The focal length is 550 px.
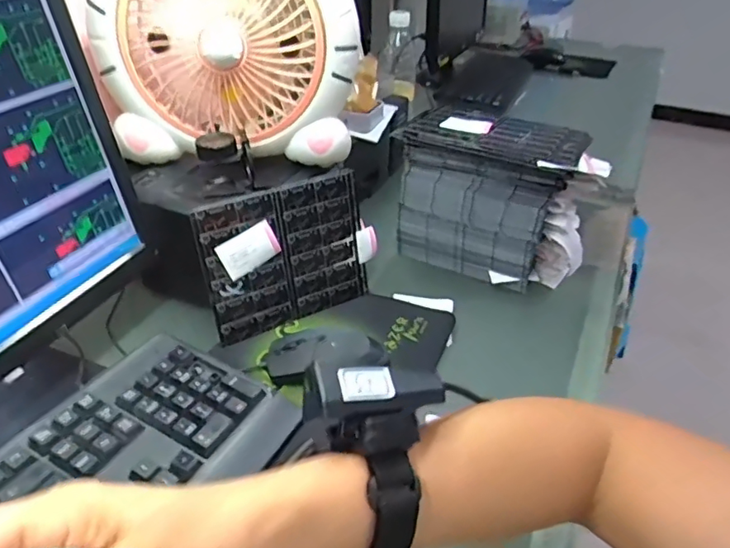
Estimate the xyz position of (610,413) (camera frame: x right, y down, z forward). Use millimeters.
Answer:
(147, 84, 326)

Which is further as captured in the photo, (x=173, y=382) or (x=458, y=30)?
(x=458, y=30)

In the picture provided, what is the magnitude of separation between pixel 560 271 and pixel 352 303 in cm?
25.9

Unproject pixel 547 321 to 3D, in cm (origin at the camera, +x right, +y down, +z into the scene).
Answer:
(21.2, 5.5, 63.7)

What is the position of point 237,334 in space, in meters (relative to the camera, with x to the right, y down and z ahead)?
(-0.129, 0.061, 0.554)

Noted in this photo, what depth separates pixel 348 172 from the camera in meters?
0.568

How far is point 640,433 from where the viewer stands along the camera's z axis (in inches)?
12.37

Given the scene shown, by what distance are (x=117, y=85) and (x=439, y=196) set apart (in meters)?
0.363

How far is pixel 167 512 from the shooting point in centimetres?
21.5

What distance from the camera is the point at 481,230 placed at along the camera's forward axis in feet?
2.103

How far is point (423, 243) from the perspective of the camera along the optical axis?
68.5 cm

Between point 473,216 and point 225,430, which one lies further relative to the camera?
point 473,216

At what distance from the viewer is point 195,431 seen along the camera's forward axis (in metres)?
0.424

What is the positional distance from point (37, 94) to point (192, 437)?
0.293m

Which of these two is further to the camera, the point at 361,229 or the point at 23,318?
the point at 361,229

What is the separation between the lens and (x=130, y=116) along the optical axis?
56.5 centimetres

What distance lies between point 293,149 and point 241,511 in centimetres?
43.9

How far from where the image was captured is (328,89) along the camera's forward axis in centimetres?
56.3

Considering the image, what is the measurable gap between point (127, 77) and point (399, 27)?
489 millimetres

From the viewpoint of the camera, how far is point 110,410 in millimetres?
429

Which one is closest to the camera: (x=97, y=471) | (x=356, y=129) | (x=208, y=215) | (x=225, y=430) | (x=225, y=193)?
(x=97, y=471)

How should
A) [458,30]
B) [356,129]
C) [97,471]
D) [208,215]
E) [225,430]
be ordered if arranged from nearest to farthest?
[97,471], [225,430], [208,215], [356,129], [458,30]

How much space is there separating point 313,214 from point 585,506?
362 mm
